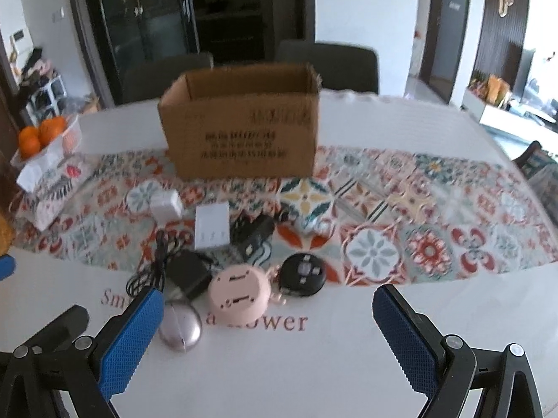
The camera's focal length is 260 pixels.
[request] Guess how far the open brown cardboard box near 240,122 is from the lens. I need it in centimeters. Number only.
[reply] 34.4
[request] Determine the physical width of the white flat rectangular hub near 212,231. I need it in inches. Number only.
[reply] 2.0
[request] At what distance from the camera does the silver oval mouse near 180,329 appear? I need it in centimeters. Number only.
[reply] 24.7
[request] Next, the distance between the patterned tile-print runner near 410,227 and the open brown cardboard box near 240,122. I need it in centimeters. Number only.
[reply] 29.5
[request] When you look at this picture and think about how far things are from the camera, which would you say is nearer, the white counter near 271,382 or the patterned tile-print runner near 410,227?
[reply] white counter
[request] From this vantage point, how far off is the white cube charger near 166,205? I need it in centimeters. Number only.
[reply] 35.1
